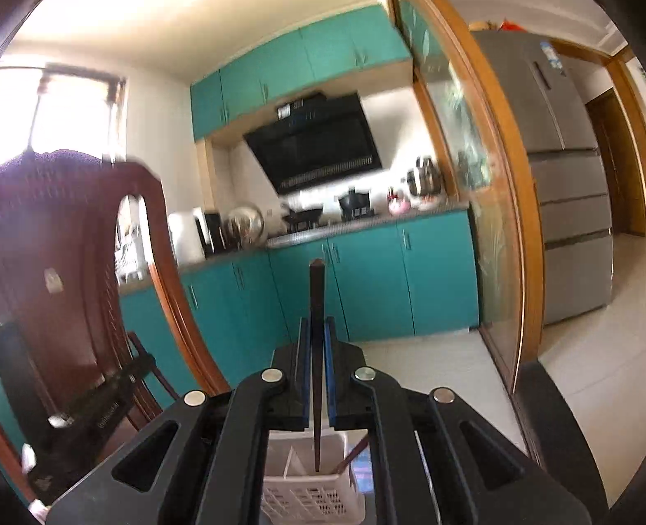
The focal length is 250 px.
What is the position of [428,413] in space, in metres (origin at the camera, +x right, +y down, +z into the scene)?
(0.032, 0.046, 0.063)

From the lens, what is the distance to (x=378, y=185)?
1824 millimetres

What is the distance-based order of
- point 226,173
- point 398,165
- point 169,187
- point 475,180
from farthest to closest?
point 226,173
point 398,165
point 169,187
point 475,180

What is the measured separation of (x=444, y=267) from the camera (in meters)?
1.33

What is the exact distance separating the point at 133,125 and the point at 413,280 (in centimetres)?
209.5

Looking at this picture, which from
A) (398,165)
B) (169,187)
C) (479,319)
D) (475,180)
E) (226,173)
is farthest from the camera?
(226,173)

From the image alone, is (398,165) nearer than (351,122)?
No

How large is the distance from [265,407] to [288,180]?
2.00 metres

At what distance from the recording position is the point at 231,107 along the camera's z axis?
1.61m

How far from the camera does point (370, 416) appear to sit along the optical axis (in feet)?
0.22

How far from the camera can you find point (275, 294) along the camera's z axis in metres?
1.65

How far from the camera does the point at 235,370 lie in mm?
1145

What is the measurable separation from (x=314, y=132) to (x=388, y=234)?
0.91m

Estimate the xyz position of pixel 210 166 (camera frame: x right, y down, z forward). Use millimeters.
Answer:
(-885, -760, 1770)

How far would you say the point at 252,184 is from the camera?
210.1cm

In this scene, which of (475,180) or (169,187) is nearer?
(475,180)

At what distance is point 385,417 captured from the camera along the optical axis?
5.8cm

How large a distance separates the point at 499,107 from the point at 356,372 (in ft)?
3.70

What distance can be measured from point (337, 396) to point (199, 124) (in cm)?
227.8

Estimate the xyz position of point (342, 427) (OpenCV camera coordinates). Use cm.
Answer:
(0.6, 5.1, 6.6)

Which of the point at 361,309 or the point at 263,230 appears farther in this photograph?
the point at 263,230

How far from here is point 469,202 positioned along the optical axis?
122.2cm

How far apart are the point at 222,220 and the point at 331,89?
122.6 cm
